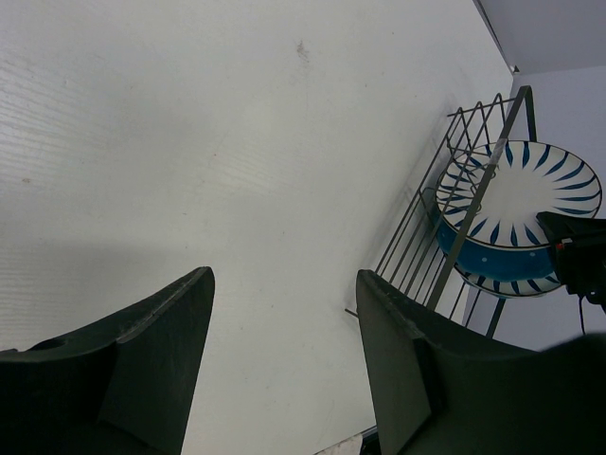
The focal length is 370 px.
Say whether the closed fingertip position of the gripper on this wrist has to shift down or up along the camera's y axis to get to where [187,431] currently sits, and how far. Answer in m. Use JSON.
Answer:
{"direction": "down", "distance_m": 0.154}

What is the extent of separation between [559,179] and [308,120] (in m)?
0.376

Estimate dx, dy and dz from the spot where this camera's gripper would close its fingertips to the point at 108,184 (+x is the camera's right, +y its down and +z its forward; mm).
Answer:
(-119, -49, 91)

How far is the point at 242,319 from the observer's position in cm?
34.3

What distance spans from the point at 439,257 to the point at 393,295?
56.8 cm

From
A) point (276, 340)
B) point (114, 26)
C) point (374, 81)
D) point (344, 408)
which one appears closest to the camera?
point (114, 26)

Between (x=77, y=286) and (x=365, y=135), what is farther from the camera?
(x=365, y=135)

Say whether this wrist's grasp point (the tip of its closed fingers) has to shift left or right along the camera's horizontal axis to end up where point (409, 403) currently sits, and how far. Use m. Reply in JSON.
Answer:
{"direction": "right", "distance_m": 0.030}

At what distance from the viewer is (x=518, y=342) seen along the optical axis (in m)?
0.784

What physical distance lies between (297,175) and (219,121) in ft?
0.330

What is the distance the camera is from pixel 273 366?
15.07 inches

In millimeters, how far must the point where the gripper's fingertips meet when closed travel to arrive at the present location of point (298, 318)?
261

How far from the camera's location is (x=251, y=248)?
0.336m

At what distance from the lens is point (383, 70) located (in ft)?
1.443

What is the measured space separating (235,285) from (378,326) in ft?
0.767

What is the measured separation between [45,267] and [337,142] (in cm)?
29.0

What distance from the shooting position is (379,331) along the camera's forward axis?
0.110 metres

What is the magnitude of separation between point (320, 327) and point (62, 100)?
330 millimetres

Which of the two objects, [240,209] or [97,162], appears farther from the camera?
[240,209]

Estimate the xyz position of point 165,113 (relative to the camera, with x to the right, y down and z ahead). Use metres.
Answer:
(-0.095, -0.085, 0.260)

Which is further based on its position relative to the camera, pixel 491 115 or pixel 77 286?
pixel 491 115

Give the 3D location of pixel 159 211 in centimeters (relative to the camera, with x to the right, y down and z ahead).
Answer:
(-10.2, -1.6, 26.8)

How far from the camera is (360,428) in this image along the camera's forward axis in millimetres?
540

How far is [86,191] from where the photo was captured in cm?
23.1

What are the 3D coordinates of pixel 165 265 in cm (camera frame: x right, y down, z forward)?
(-10.1, 2.4, 27.8)

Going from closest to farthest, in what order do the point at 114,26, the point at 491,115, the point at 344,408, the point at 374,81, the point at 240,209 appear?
the point at 114,26 < the point at 240,209 < the point at 374,81 < the point at 344,408 < the point at 491,115

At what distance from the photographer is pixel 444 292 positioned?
2.268 feet
